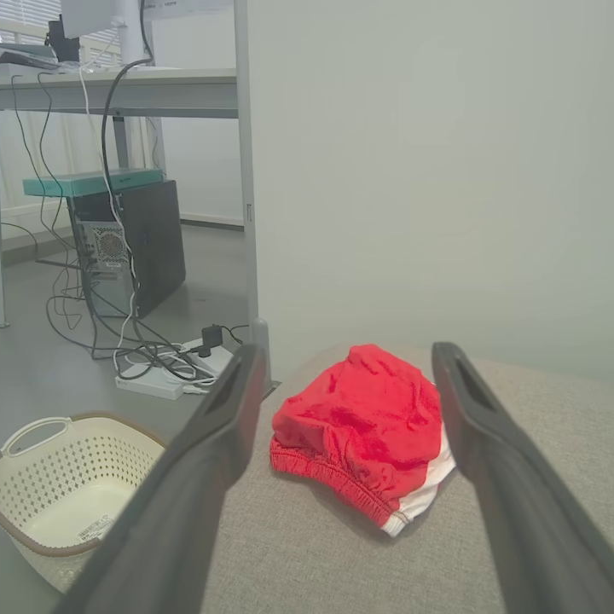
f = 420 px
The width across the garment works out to 15.2 centimetres.
